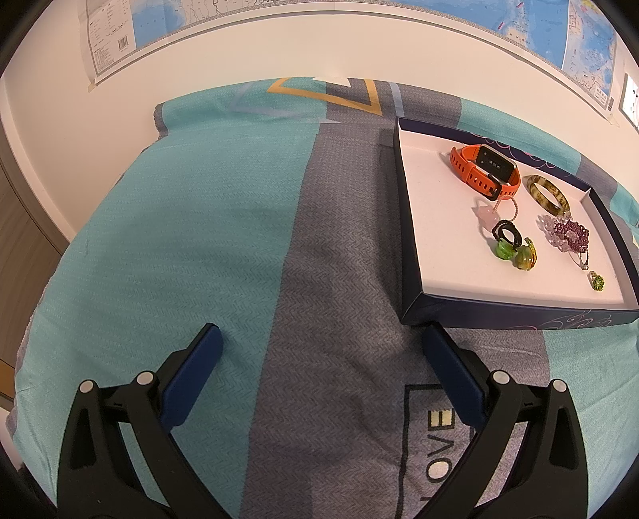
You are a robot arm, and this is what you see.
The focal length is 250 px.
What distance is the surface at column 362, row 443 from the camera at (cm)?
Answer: 8.0
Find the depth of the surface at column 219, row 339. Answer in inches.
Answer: 4.1
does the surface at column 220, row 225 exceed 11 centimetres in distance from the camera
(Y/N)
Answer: Y
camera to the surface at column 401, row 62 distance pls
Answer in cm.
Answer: 21.2
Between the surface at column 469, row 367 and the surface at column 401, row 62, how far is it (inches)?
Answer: 12.2
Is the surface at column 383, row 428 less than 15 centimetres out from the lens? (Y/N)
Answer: Y
